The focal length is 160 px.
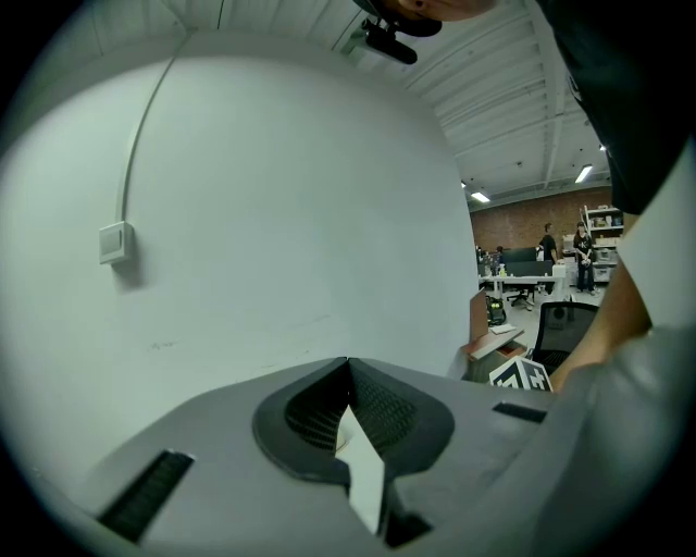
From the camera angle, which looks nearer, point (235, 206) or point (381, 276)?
point (235, 206)

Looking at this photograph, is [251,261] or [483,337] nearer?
[251,261]

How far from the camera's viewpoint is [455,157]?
2.103 metres

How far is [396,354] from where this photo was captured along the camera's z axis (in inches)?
25.66

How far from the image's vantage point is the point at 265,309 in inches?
15.46

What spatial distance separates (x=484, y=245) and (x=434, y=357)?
643.2cm

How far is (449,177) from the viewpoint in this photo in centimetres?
106.1

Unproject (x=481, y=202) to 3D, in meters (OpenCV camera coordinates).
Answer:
(4.713, -2.701, 4.603)

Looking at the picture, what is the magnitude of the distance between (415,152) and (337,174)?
26.18 inches

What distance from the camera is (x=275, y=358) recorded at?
0.398 meters

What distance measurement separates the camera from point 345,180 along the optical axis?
531 millimetres

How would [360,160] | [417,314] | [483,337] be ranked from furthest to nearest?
1. [483,337]
2. [417,314]
3. [360,160]

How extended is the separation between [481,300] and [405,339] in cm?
117.6

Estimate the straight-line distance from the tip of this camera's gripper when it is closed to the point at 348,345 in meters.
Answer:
0.447

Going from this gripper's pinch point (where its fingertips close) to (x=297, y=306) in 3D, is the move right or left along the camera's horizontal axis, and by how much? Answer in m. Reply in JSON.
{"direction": "left", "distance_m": 0.149}

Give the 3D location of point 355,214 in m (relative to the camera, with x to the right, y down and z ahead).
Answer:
(0.022, -0.223, 0.550)

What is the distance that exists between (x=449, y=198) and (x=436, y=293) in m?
0.724

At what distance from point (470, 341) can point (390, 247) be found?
1.219 metres

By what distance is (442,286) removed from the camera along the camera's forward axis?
0.872 meters

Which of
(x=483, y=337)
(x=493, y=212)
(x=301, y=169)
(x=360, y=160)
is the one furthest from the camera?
(x=493, y=212)

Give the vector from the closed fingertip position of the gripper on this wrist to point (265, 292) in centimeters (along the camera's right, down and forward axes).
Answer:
(-22.0, -1.9, 28.4)

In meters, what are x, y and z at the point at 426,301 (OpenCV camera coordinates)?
(0.394, 0.118, 0.779)

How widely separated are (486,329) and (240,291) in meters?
1.914

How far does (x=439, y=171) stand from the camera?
0.963m

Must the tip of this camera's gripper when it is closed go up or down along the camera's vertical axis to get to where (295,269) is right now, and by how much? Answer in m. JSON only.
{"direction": "up", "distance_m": 0.079}

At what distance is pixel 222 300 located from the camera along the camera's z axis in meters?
0.336

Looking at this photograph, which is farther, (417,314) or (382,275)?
(417,314)
